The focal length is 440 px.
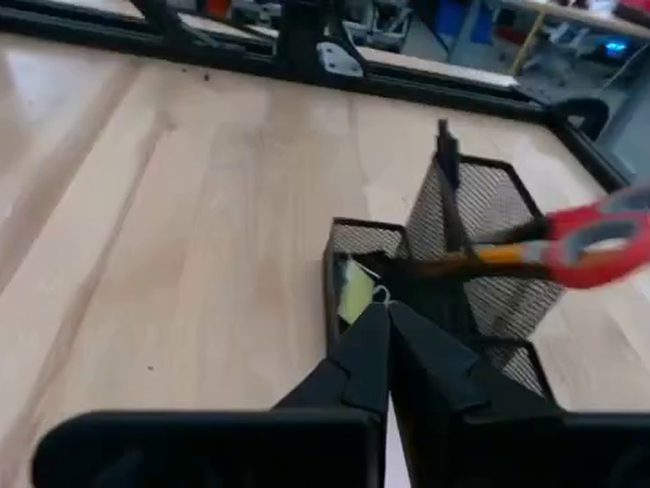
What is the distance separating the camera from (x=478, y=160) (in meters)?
0.269

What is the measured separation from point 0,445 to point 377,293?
0.201 meters

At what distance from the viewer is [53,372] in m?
0.223

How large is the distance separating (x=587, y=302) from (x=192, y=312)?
30.1 cm

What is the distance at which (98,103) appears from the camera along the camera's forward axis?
41.6 cm

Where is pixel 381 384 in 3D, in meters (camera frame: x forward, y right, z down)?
(0.066, 0.009, 0.021)

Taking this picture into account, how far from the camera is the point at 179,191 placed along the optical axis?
34.6cm

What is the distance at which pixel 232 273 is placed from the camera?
0.295m

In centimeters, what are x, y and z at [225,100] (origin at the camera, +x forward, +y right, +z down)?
(47.0, -10.5, -15.1)

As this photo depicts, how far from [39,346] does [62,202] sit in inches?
4.72

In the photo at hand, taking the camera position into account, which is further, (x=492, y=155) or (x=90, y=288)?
(x=492, y=155)

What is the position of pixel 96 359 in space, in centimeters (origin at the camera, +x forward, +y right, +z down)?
(23.2, -11.9, 6.0)

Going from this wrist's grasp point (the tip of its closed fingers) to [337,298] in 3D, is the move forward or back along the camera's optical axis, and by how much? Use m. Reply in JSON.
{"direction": "forward", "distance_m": 0.166}

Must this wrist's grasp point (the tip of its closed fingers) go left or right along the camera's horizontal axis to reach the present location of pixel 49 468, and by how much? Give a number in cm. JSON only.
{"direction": "left", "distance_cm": 3.8}

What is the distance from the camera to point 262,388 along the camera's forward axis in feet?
0.781

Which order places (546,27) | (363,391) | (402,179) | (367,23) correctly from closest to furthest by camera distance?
1. (363,391)
2. (402,179)
3. (367,23)
4. (546,27)

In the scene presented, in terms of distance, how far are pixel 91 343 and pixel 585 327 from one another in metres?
0.333

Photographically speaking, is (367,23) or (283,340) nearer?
(283,340)

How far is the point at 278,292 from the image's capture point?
11.44 inches

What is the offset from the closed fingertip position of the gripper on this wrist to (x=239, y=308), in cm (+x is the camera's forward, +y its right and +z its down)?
(16.6, -6.8, 2.1)

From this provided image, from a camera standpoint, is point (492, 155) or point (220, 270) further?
point (492, 155)

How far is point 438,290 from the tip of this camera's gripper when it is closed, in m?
0.140

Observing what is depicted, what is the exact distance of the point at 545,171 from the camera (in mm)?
501

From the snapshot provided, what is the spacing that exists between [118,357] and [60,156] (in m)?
0.197

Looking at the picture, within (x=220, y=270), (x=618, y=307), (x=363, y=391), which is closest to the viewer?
(x=363, y=391)

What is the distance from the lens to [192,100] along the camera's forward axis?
0.455 m

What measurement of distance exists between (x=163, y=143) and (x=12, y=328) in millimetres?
204
